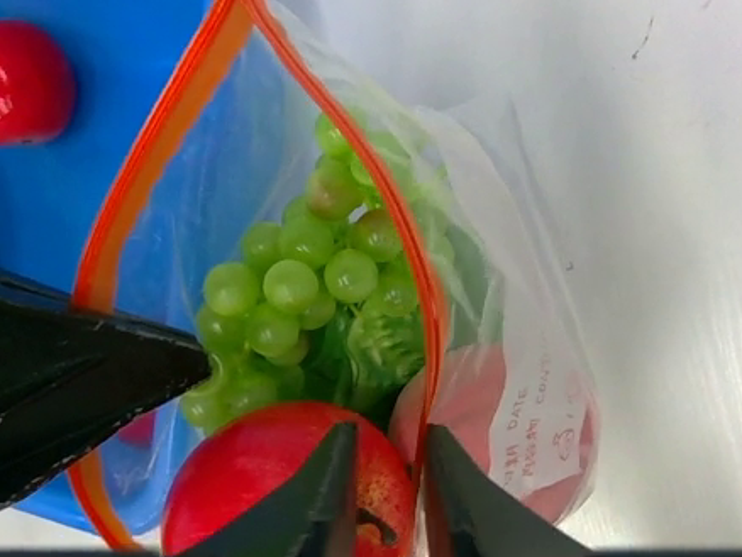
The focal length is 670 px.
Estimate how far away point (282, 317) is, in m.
0.217
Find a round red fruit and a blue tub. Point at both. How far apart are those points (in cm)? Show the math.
Round red fruit: pixel (4, 75), depth ≈ 40.8 cm
Blue tub: pixel (124, 2), depth ≈ 38.1 cm
Gap in the image plane ≈ 9.1 cm
Depth gap = 40.8 - 38.1 = 2.7 cm
Total distance = √(gap in the image plane² + depth gap²) = √(9.1² + 2.7²) = 9.5 cm
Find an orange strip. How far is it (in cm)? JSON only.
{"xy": [222, 36], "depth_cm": 15.7}
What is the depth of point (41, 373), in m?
0.184
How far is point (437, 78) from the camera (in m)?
0.399
